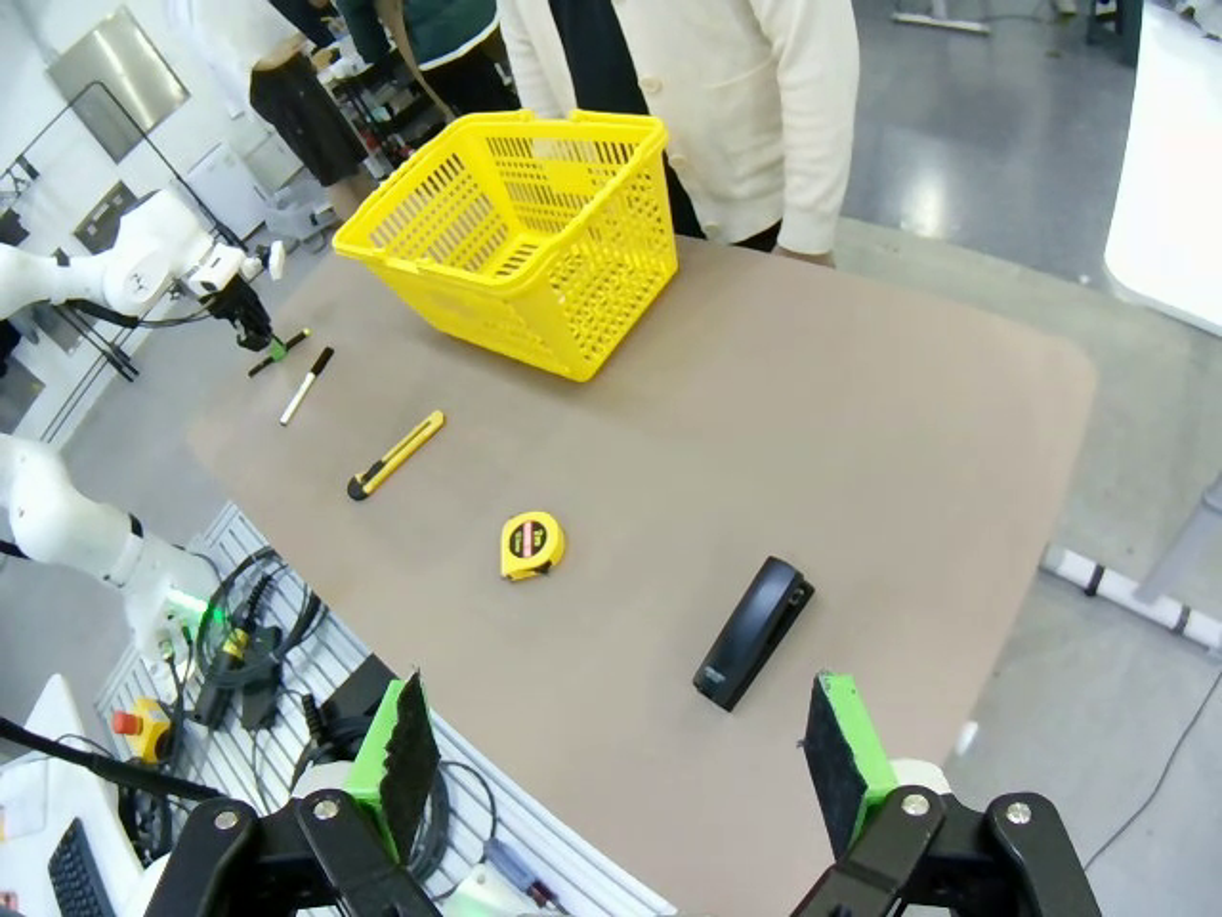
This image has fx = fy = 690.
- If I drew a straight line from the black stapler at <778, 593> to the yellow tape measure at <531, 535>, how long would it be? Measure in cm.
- about 24.5cm
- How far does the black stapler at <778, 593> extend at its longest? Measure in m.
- about 0.113m
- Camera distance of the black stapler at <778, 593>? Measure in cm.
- about 48.9cm
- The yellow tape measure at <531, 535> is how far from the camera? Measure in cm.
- about 63.4cm
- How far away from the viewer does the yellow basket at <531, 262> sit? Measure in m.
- about 0.563m
